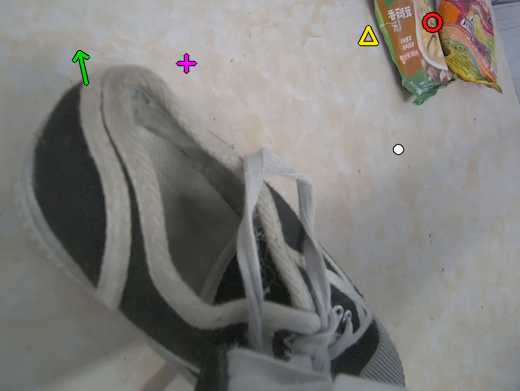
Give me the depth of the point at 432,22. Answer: 348mm
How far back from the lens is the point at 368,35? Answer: 296mm
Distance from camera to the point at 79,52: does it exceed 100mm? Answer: yes
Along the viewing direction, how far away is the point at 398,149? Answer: 296mm
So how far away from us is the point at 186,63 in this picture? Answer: 170mm
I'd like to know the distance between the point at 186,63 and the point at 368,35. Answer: 209mm
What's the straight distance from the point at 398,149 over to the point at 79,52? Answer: 280mm
